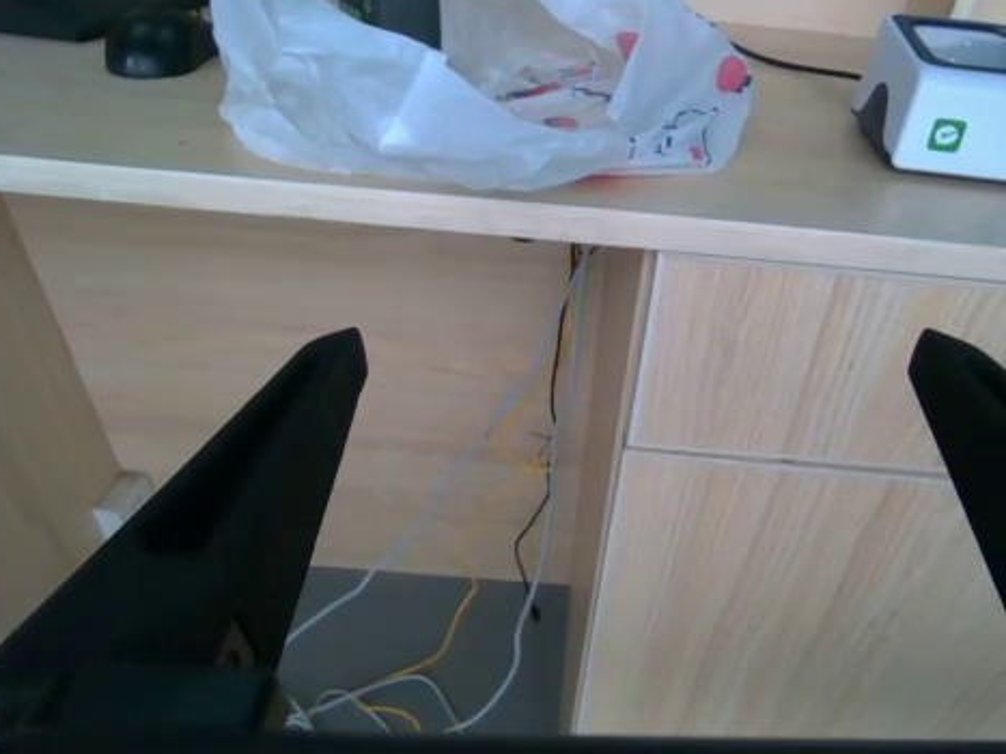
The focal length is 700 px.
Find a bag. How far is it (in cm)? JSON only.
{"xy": [584, 82], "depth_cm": 46.1}
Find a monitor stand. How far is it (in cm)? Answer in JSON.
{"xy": [63, 9], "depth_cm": 49.7}
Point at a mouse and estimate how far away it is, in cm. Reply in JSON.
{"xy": [158, 44], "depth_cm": 41.8}
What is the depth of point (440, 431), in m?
1.001
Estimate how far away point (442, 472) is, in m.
1.050
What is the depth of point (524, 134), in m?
0.259
